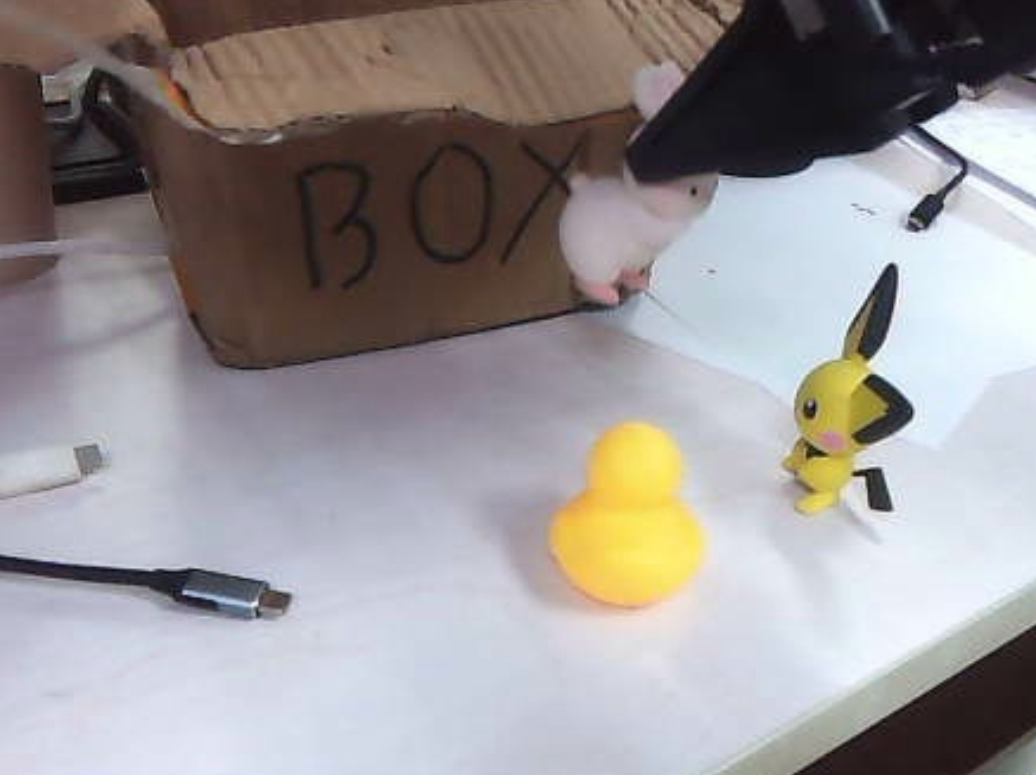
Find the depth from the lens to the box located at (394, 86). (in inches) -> 11.7 inches
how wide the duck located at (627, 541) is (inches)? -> 1.5 inches
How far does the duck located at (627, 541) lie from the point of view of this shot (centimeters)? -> 29.6 centimeters
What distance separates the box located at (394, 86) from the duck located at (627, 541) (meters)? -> 0.141 meters
